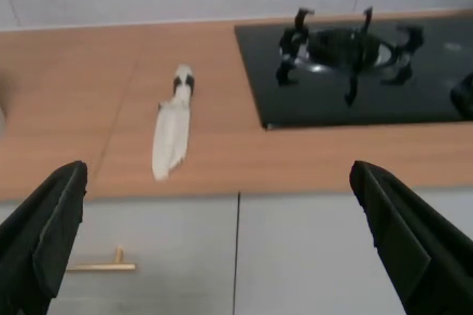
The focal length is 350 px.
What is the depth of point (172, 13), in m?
0.805
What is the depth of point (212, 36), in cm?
63.2
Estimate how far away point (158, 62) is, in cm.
57.7
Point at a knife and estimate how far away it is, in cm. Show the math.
Position in the image: (172, 131)
Edges: (156, 120), (190, 124)
Apparent span = sqrt((190 - 156)^2 + (124 - 120)^2) = 34 px
Physical span: about 4.2 cm
Depth = focal length * physical span / apparent span = 350 * 4.2 / 34 = 43.2 cm
